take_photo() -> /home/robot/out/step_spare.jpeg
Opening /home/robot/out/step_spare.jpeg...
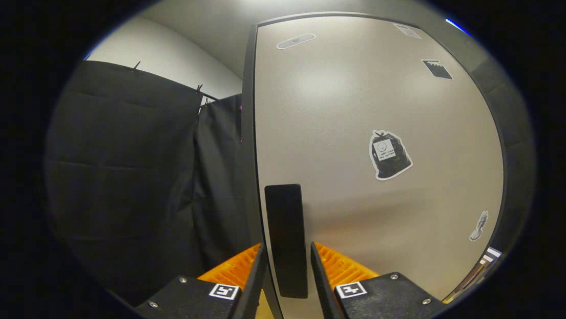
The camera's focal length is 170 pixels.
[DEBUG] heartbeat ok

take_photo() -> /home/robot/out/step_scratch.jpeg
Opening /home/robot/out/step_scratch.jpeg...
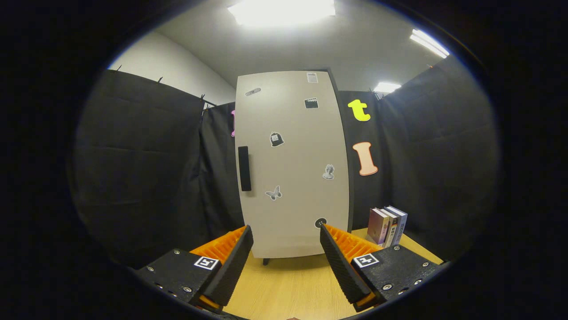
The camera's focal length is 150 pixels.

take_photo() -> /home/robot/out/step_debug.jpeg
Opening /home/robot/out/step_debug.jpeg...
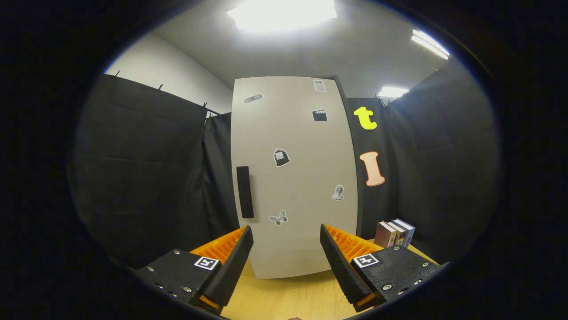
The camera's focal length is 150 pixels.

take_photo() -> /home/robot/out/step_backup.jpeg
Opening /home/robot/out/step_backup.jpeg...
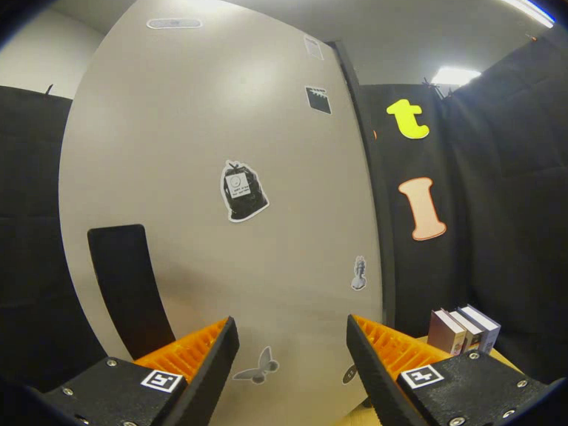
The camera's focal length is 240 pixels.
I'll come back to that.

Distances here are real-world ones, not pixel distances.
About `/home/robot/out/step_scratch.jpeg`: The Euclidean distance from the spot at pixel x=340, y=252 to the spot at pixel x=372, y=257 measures 3.1 centimeters.
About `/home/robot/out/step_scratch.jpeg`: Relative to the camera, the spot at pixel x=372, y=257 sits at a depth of 6.1 centimeters.
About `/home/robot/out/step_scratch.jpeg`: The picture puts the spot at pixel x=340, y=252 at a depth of 8.7 centimeters.
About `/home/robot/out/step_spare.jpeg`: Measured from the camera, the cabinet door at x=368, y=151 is 14.9 centimeters away.
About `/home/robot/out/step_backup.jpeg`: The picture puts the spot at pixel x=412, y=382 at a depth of 5.7 centimeters.
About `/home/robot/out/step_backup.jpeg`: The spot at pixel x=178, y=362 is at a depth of 8.4 centimeters.
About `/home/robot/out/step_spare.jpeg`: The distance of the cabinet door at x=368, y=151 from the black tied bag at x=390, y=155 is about 2.3 centimeters.
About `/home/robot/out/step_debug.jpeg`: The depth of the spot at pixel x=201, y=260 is 6.0 centimeters.
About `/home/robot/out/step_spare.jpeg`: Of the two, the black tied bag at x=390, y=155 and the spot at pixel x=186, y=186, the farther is the spot at pixel x=186, y=186.
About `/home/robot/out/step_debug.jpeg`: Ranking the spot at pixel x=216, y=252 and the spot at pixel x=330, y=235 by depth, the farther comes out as the spot at pixel x=330, y=235.
